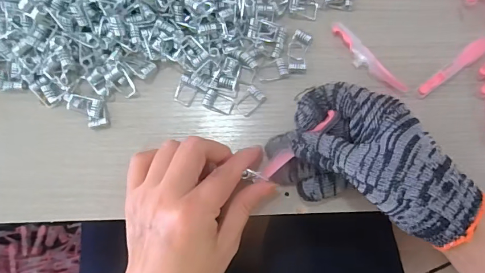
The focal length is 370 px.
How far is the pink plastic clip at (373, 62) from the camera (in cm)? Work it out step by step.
Opposite edges: (333, 24), (401, 93)
Real span ~ 7.8 cm
Span in pixels = sqrt((401 - 333)**2 + (93 - 24)**2) = 97 px
Depth = focal length * real span / span in pixels = 370 * 7.8 / 97 = 29.8 cm
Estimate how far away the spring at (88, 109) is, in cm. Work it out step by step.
Opposite edges: (66, 107), (108, 116)
Real span ~ 3.3 cm
Span in pixels = sqrt((108 - 66)**2 + (116 - 107)**2) = 43 px
Depth = focal length * real span / span in pixels = 370 * 3.3 / 43 = 28.4 cm
